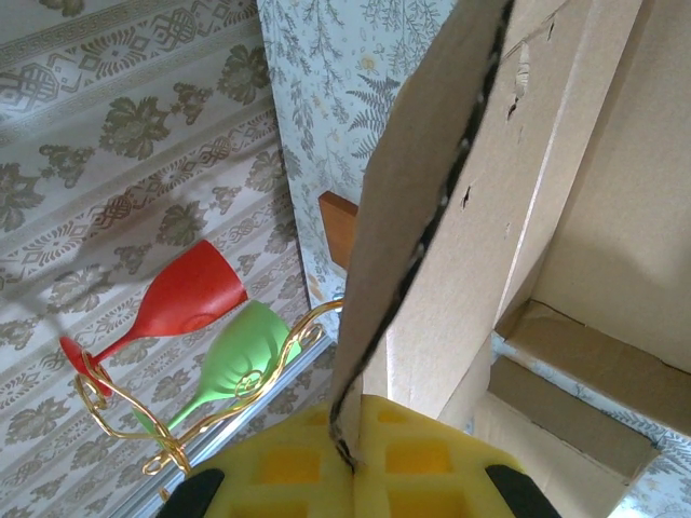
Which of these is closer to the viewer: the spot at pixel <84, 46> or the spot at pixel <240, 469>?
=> spot at pixel <240, 469>
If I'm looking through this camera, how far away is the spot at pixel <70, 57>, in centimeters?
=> 34.3
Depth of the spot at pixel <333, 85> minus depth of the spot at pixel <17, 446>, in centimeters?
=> -10.5
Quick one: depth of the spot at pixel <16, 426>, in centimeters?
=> 50.3
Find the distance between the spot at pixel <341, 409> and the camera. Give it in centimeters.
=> 6.6
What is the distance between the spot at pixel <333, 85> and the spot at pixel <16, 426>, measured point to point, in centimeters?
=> 54.4
